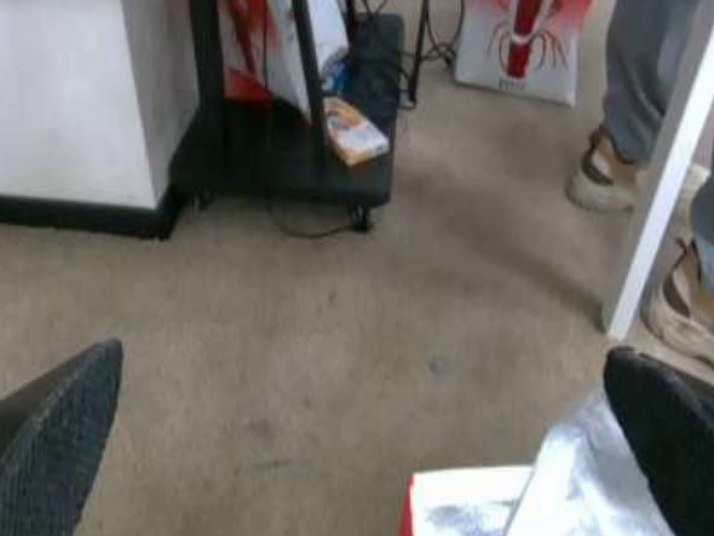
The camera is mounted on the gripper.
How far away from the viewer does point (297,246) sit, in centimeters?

111.5 cm

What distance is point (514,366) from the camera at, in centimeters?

95.1 cm

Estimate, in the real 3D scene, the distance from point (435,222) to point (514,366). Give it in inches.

12.5 in

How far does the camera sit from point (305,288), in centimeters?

104.0 cm

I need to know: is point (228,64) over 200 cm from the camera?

nope

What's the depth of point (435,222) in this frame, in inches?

46.9 in

